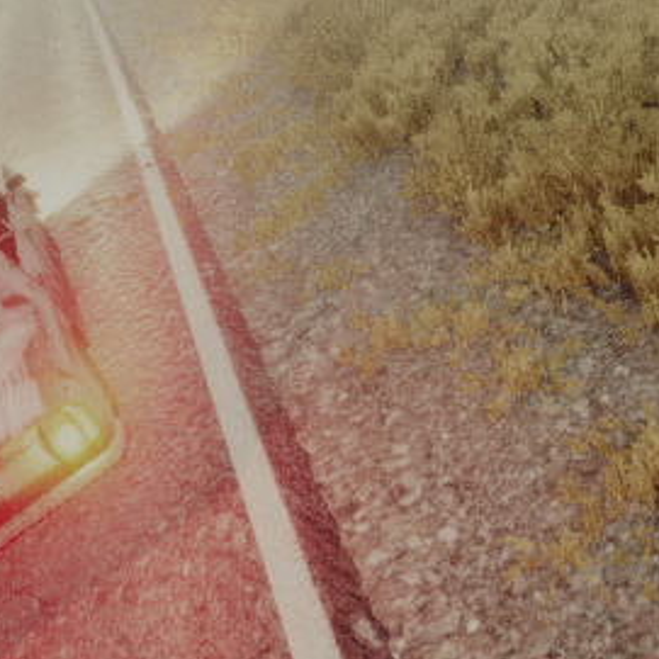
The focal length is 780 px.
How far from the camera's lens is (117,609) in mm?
3838

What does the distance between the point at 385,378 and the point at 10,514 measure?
1890 millimetres

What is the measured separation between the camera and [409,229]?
17.6ft

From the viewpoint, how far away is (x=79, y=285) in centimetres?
651

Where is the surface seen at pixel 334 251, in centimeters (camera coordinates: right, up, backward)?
(4, 58, -559)

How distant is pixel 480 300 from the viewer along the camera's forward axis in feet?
14.8

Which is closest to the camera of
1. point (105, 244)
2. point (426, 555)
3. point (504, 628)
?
point (504, 628)

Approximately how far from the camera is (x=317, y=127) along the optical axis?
7.08m

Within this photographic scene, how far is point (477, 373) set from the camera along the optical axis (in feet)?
13.5

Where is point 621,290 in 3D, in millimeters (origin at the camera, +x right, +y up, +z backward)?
(1538, 219, -4073)

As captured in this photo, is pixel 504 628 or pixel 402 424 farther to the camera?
pixel 402 424

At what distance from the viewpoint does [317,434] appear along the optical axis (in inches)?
169

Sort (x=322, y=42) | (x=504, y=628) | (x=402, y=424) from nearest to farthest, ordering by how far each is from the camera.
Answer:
1. (x=504, y=628)
2. (x=402, y=424)
3. (x=322, y=42)

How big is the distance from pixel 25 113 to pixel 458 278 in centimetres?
970

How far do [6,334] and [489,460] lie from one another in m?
2.44

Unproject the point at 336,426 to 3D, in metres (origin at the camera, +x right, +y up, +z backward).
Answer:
(0.05, -0.47, -4.28)

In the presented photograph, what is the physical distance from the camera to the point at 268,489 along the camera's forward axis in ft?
13.1

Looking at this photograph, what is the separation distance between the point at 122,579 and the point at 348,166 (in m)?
3.55

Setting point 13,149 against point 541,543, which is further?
point 13,149

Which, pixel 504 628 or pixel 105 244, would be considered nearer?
pixel 504 628

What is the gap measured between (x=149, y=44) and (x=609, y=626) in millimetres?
12727

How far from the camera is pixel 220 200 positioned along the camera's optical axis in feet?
23.0

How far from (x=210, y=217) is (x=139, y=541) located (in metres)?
3.33
